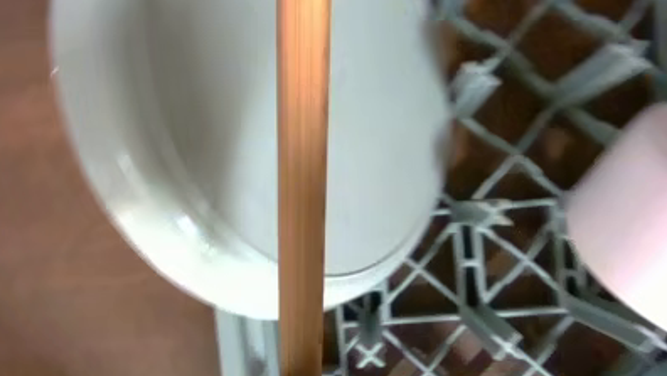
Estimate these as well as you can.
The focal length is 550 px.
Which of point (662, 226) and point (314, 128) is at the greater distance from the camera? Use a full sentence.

Between point (662, 226) and point (314, 128), the greater distance from the camera belongs to point (662, 226).

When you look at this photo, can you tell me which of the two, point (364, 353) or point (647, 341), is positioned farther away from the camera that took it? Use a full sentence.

Comparing point (364, 353) with point (647, 341), the object at greater depth is point (364, 353).

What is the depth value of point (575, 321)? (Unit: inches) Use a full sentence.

From where the picture was taken, point (575, 321) is about 11.6 in away.

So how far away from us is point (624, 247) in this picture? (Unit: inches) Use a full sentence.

The camera is separated from point (624, 247) by 8.3 in.

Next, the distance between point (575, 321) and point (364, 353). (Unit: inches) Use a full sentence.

Point (364, 353) lies at a distance from point (575, 321) of about 4.4 in.

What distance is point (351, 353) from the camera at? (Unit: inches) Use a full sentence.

The depth at point (351, 353) is 12.0 in.

